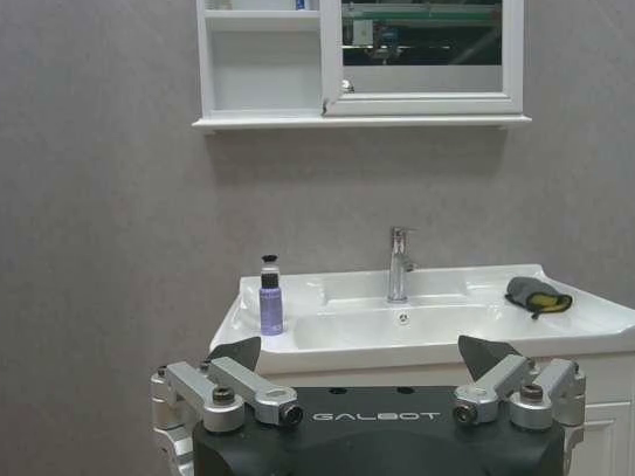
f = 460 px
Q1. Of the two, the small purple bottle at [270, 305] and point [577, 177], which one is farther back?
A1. Point [577, 177] is the farther one.

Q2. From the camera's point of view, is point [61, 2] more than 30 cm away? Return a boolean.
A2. true

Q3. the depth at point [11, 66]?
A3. About 70.5 cm.

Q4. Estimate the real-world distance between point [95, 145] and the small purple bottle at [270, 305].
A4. They're about 37.9 cm apart.

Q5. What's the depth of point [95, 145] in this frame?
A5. Point [95, 145] sits about 72.5 cm away.

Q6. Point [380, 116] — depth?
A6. Estimated at 70.9 cm.

